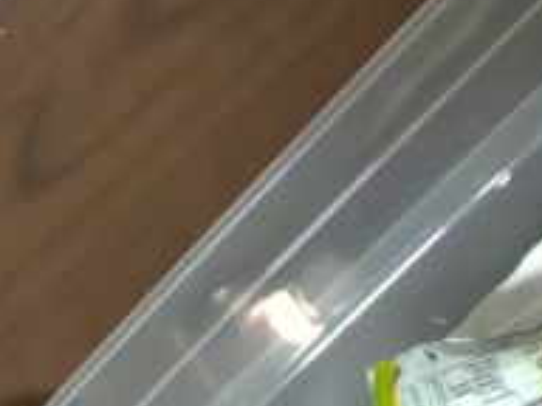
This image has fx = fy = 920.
How far off is the spot at pixel (x=55, y=226) from whoever took this picture? Round it. Spell it out. -> Forty-three centimetres.
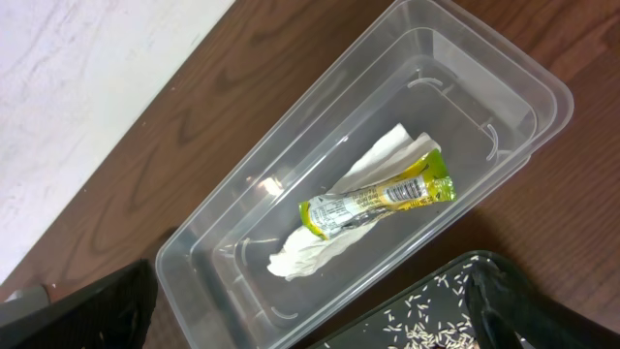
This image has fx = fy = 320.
How far off is the spot at pixel (x=385, y=108) from whoever took this picture? Round it. Spell it out. -> Thirty-one centimetres.
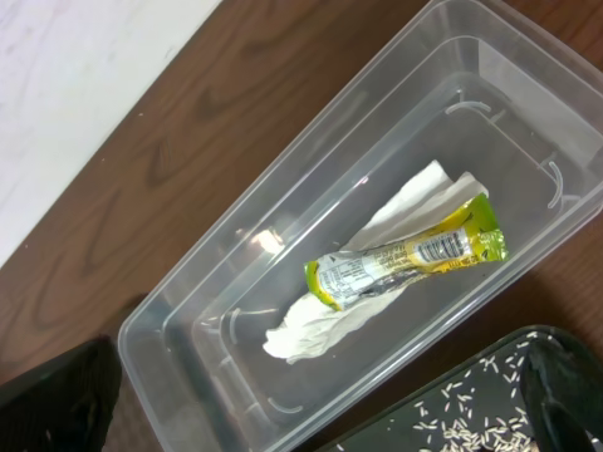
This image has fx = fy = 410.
How far off is the spot at pixel (x=197, y=166) from whoever took this picture? Round it. Spell it out. -> Forty-one centimetres.
